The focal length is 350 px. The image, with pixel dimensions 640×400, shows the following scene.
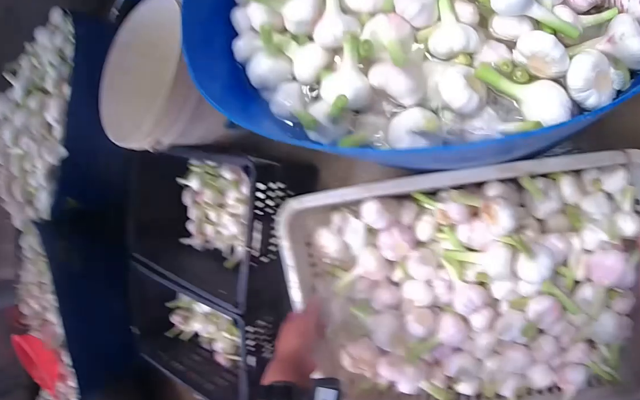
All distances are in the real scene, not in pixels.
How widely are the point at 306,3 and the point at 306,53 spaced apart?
69 mm

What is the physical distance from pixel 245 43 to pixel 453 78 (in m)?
0.284

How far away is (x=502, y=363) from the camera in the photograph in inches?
16.61

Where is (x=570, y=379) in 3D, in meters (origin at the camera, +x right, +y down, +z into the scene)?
(0.341, 0.254, 0.347)

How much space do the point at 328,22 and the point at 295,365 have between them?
41.5 cm

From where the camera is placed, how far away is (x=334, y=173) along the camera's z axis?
0.786 m

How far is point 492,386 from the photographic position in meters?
0.411

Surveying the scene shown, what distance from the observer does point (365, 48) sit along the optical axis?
1.131ft

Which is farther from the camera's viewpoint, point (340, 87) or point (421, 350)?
point (421, 350)

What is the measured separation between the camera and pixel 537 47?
27.9 centimetres

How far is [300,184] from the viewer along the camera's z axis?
0.816 metres

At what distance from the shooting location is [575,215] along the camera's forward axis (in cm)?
38.7

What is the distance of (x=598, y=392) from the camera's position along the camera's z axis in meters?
0.323

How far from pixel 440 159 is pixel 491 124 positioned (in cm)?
6.9

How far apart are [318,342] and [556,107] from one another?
0.467 meters

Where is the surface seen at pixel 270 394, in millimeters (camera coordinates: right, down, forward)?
(-68, 223, 362)

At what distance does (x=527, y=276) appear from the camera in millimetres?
366

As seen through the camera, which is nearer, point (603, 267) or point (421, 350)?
point (603, 267)

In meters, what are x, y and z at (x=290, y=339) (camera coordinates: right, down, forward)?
(-0.045, 0.185, 0.442)

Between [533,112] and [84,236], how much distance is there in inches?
43.62
